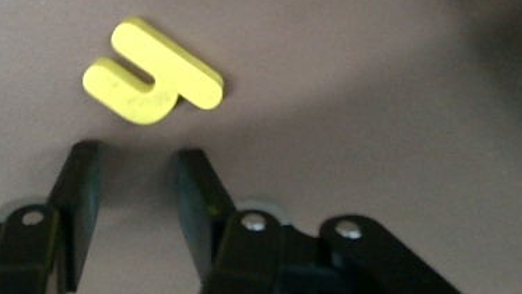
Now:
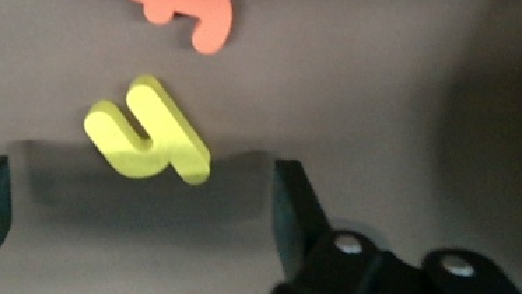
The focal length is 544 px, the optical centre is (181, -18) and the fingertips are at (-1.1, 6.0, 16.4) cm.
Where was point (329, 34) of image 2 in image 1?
out of view
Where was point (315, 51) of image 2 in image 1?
out of view
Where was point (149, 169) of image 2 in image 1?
[162, 109]
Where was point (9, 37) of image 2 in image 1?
out of view
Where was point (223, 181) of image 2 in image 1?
[244, 98]
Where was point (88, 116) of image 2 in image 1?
[85, 74]
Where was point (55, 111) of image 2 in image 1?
[58, 85]
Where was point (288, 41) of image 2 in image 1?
out of view
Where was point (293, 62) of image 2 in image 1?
out of view
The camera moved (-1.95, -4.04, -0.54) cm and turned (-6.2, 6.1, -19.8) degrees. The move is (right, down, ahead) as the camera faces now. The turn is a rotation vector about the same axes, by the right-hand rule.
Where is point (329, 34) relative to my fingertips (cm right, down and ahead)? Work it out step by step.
Match in image 1: out of view, so can't triangulate
Estimated depth: about 14.6 cm
Right of the camera = (x - centre x) * depth / focal length = (329 - 181) * 14.6 / 544 = 4.0 cm
Down from the camera = (y - centre y) * depth / focal length = (34 - (-18)) * 14.6 / 544 = 1.4 cm
From the fingertips = (right, down, depth) - fingertips = (4.0, 1.4, 14.6) - (-1.1, 6.0, 16.4) = (5.1, -4.6, -1.8) cm
Between the fingers? no
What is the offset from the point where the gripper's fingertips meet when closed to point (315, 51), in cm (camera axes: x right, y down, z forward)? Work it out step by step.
Match in image 1: out of view, so can't triangulate
Estimated depth: about 14.7 cm
Right of the camera = (x - centre x) * depth / focal length = (315 - 181) * 14.7 / 544 = 3.6 cm
Down from the camera = (y - centre y) * depth / focal length = (51 - (-18)) * 14.7 / 544 = 1.9 cm
From the fingertips = (right, down, depth) - fingertips = (3.6, 1.9, 14.7) - (-1.1, 6.0, 16.4) = (4.7, -4.1, -1.7) cm
Between the fingers? no
